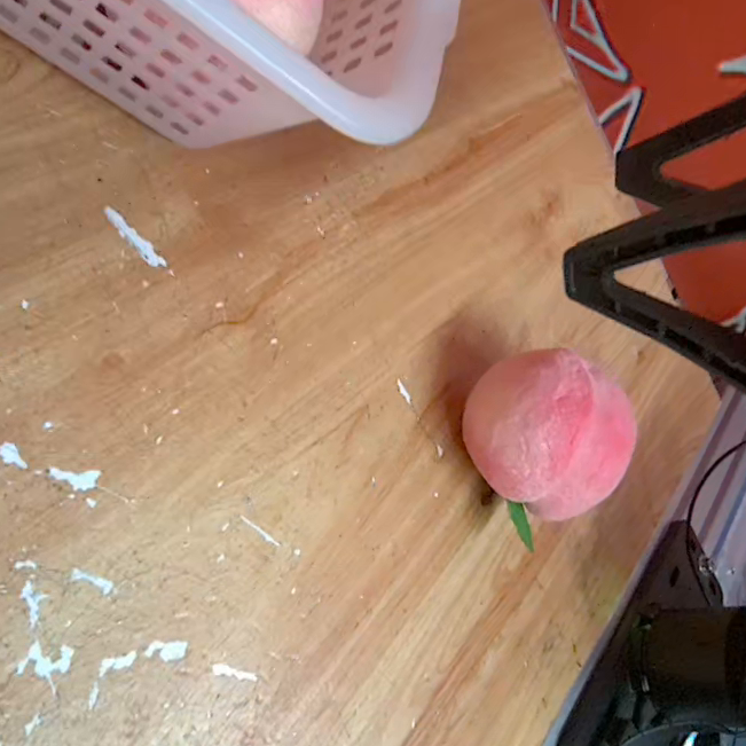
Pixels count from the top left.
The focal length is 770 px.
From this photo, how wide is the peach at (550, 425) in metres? I'd estimate 0.079 m.
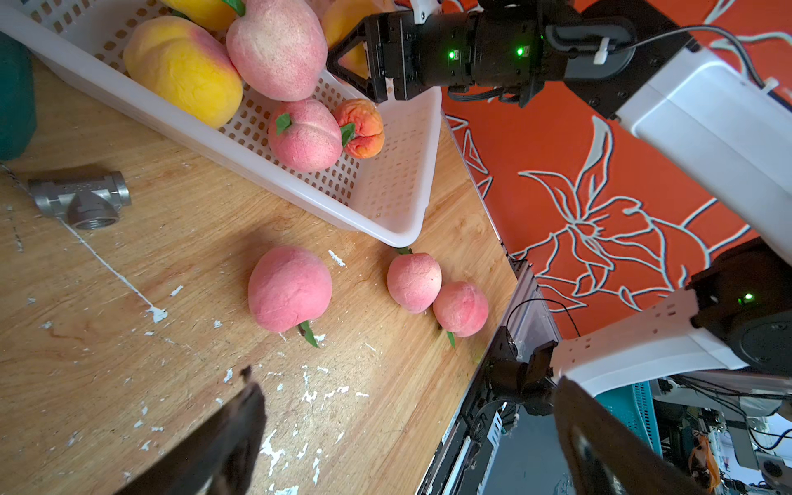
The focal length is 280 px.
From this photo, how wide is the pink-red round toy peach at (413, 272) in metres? I'd estimate 0.071 m.
